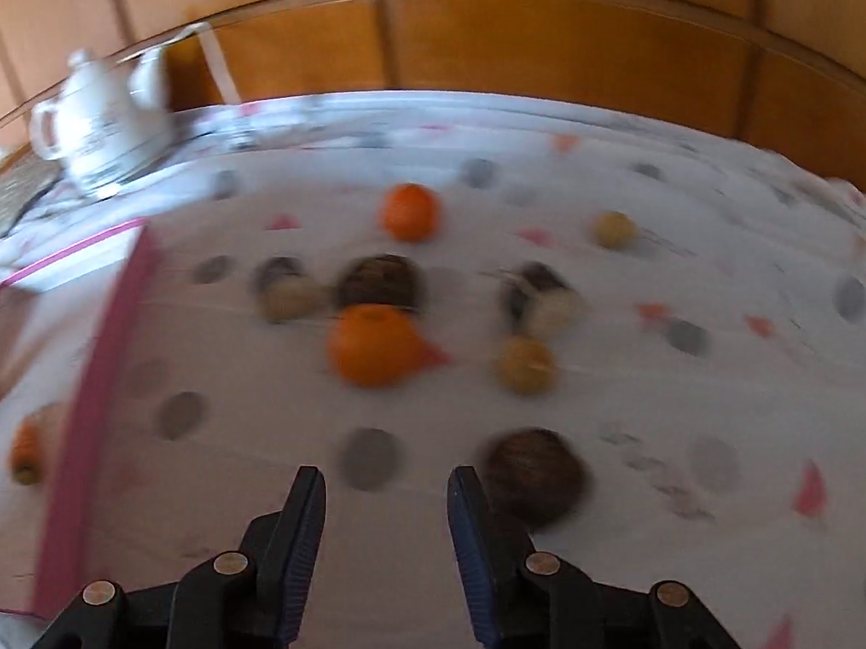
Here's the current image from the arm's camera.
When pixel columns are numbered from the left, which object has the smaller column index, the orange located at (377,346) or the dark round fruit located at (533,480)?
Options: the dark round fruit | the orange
the orange
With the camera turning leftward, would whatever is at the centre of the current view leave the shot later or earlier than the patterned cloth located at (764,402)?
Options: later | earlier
later
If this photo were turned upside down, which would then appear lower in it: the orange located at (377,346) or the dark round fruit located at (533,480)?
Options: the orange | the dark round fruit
the orange
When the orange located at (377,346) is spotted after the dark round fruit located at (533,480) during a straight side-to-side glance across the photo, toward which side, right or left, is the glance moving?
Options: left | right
left
